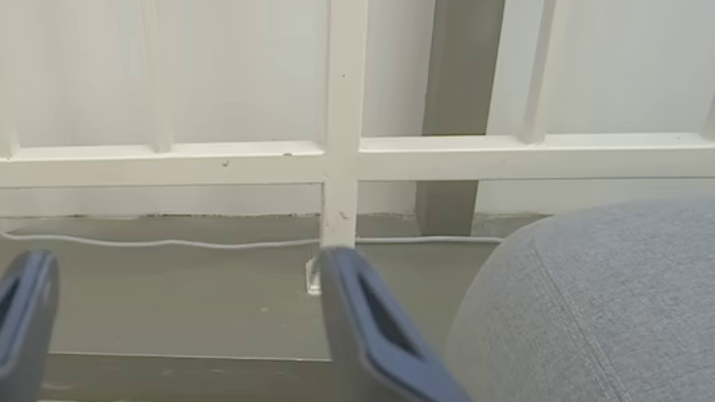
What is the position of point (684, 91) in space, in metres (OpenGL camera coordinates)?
(0.440, 0.152, -1.074)

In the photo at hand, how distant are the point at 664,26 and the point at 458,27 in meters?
0.293

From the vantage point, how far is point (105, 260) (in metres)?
0.872

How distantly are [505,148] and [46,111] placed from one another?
662 mm

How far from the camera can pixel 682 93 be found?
1.073 m

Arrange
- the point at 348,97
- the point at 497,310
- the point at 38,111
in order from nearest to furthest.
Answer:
the point at 497,310 → the point at 348,97 → the point at 38,111

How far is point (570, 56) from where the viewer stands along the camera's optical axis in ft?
3.374

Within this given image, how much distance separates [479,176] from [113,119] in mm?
545

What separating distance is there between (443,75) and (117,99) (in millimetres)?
471

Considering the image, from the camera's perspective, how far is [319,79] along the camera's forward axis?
0.998 m

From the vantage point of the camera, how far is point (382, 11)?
3.199ft

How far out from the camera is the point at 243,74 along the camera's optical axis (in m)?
0.979

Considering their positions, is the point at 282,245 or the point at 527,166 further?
the point at 282,245

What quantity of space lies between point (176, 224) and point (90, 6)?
1.153 ft

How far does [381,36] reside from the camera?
3.256ft

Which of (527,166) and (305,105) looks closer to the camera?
(527,166)

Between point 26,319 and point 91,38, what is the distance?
941 mm

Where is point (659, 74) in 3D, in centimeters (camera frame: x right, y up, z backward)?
(40.3, 17.5, -105.9)

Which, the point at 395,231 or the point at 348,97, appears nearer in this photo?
the point at 348,97

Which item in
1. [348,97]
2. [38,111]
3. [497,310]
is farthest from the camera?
[38,111]

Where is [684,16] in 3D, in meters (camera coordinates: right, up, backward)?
(0.420, 0.245, -1.022)

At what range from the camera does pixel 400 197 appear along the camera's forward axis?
42.71 inches

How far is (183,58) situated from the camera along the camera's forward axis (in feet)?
3.130
